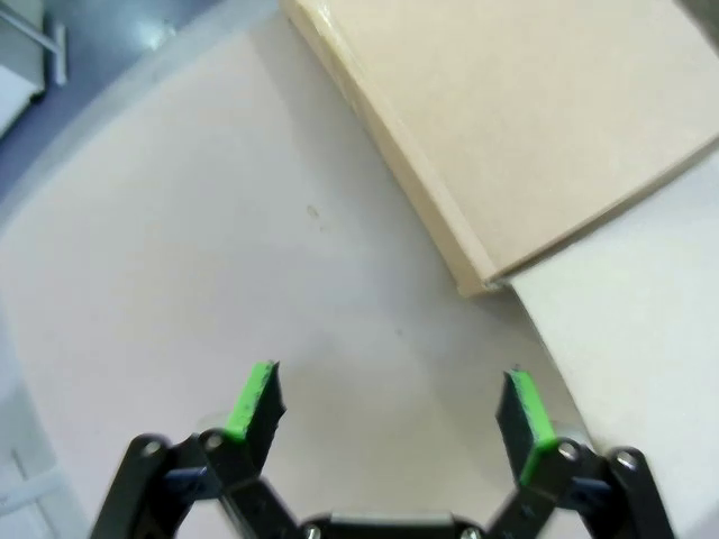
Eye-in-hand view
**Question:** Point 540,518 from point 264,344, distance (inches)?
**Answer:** Close to 8.1 inches.

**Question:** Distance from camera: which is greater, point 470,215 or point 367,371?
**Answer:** That would be point 367,371.

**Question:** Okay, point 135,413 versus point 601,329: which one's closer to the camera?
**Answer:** Point 601,329.

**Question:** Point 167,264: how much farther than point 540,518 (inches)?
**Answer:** The gap is 7.6 inches.

